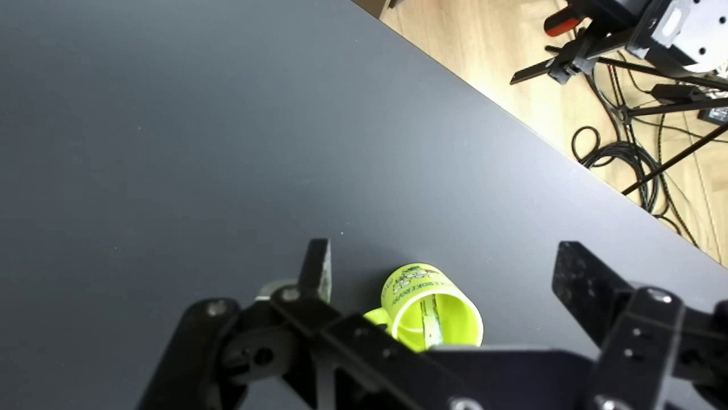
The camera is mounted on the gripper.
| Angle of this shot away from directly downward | 9 degrees |
